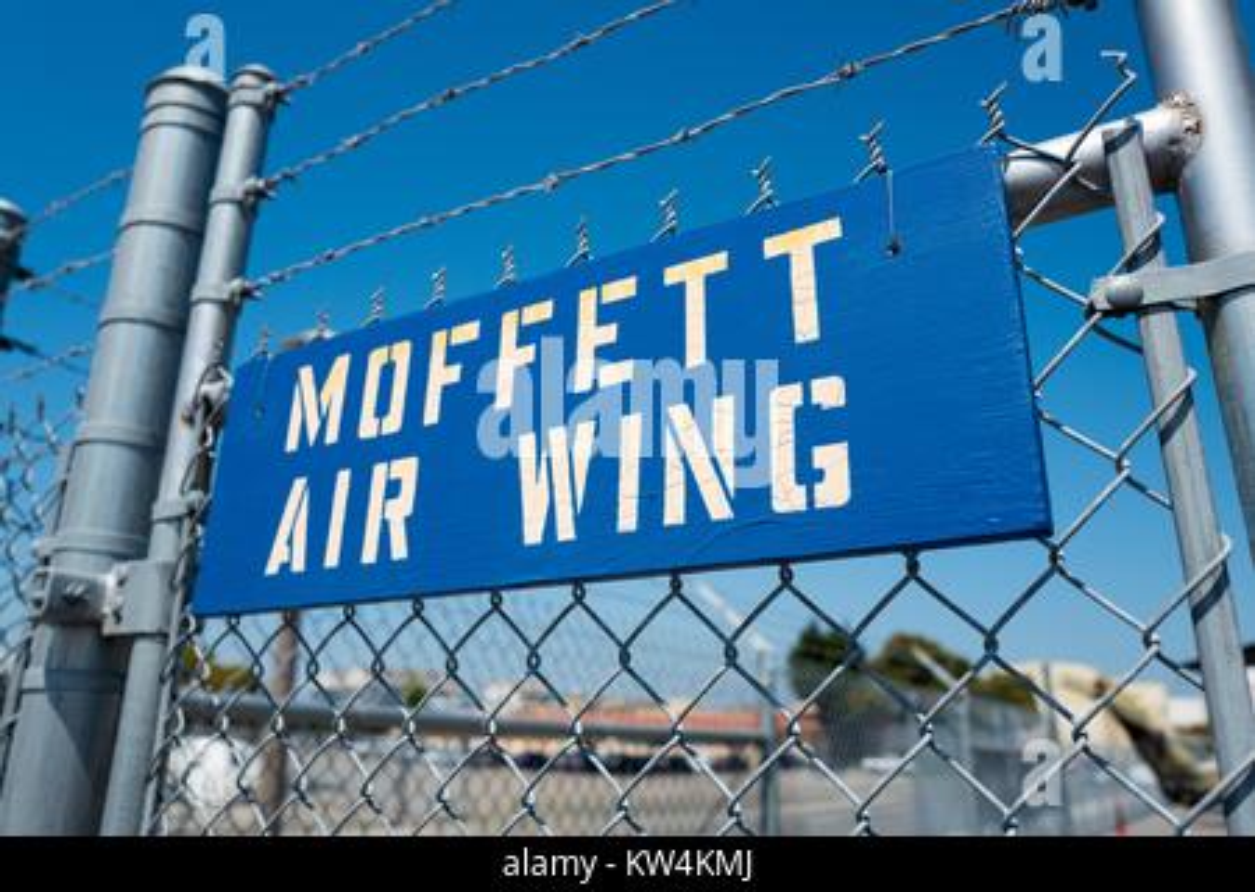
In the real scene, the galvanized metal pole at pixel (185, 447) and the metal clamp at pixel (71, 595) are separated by 0.20 metres, point to point.
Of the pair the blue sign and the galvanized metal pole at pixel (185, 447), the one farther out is the galvanized metal pole.
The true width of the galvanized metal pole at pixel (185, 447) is 0.04 metres.
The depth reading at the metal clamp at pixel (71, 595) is 1.27 metres.
